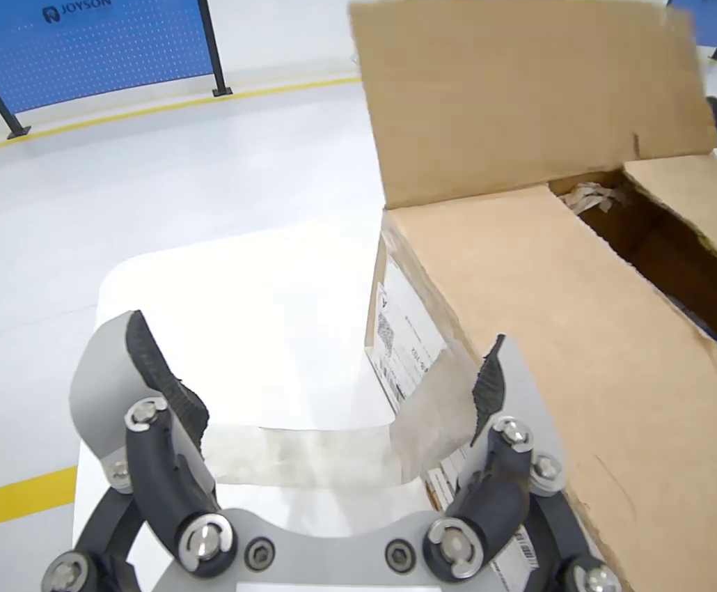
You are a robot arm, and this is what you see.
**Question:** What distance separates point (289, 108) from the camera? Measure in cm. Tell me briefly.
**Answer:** About 227 cm from the camera.

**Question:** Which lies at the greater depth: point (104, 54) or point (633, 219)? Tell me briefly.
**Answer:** Farther: point (104, 54)

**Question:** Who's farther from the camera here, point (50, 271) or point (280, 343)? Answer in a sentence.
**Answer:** I'd go with point (50, 271).

